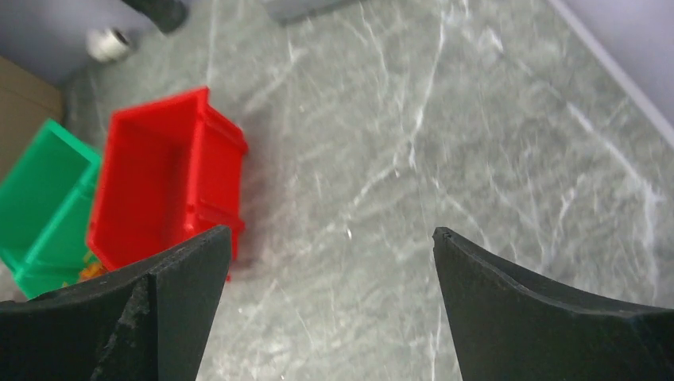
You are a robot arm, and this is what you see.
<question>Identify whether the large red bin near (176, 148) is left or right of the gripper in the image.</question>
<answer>I'm going with left.</answer>
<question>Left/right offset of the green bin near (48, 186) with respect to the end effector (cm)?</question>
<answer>34.9 cm to the left, more or less.</answer>
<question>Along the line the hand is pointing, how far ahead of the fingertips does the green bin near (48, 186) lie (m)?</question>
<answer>Approx. 0.182 m.</answer>
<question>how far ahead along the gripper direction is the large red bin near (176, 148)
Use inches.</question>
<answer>About 8.7 in along the axis.</answer>
